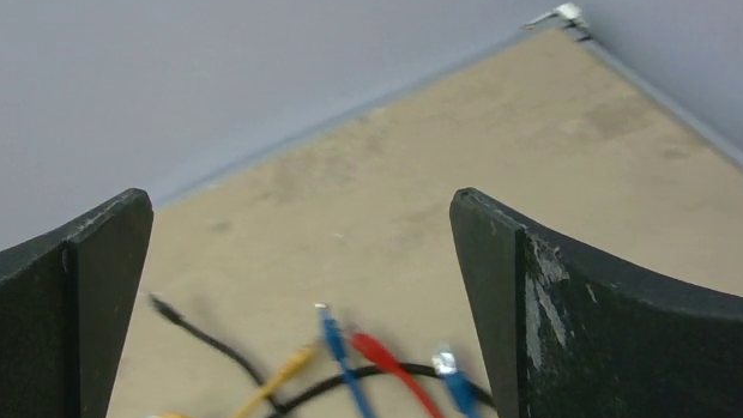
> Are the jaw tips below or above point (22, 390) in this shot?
above
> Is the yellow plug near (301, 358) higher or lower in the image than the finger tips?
lower
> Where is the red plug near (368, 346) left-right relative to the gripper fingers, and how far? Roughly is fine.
right by 45 mm
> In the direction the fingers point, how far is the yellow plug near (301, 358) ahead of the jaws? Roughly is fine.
63 mm
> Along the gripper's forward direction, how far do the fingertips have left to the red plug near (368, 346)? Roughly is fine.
61 mm
